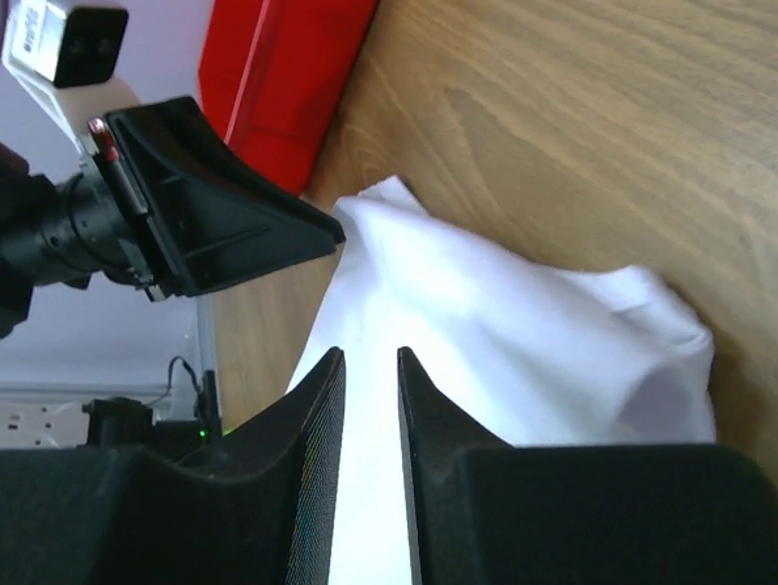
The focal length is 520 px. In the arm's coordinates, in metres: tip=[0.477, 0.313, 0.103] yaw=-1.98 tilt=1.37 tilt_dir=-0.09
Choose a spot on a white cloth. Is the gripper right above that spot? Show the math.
White cloth: at (557, 357)
Going straight down, the gripper lands at: (558, 376)
Error right in the picture ≈ 0.025 m
Error up in the picture ≈ 0.000 m
Picture right, in the arm's axes = (cos(yaw), sin(yaw)) = (cos(-1.98), sin(-1.98)) = (-0.398, -0.917)
Picture up, in the arm's axes = (-sin(yaw), cos(yaw)) = (0.917, -0.398)
Move = error right × picture right + error up × picture up = 0.025 × (-0.398, -0.917) + 0.000 × (0.917, -0.398) = (-0.010, -0.023) m
Goal = tip + move = (0.477, 0.313) + (-0.010, -0.023) = (0.467, 0.290) m
Length of the move = √((-0.010)² + (-0.023)²) = 0.025 m
Lined up (within 0.02 m)? 0.025 ≥ 0.02, so no
